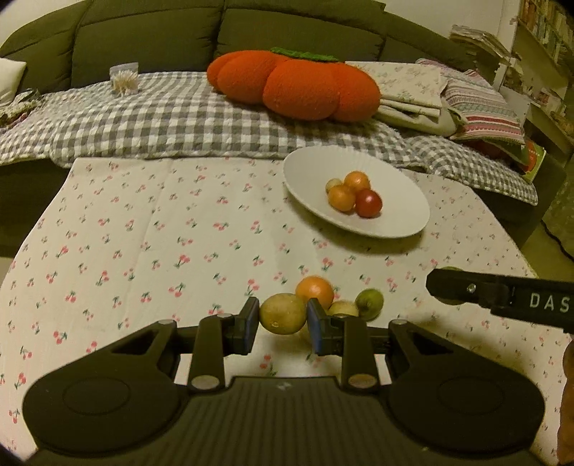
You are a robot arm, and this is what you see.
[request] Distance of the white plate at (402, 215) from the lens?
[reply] 13 inches
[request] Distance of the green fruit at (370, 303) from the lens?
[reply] 9 inches
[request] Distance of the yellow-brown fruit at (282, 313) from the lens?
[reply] 6 inches
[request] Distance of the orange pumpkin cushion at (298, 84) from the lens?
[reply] 15 inches
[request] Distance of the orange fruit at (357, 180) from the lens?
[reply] 14 inches
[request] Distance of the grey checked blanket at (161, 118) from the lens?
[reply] 15 inches
